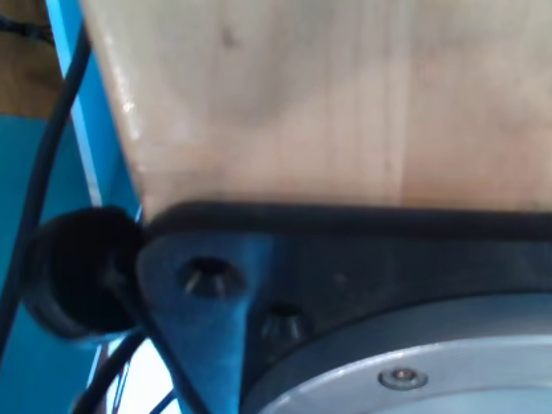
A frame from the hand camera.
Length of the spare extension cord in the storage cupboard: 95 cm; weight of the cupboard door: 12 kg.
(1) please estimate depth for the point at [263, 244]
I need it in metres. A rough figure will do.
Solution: 0.13m.
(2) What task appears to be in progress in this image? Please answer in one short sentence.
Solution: No clear task is evident, as the view shows only mounted equipment beside a wooden surface.
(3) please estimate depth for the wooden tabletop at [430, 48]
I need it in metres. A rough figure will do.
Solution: 0.11m.
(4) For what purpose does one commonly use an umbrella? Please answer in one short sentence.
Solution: An umbrella is commonly used to stay dry in the rain.
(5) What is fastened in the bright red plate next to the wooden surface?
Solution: The plate is black, with screw holes.
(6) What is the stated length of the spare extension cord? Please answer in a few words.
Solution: 95 cm
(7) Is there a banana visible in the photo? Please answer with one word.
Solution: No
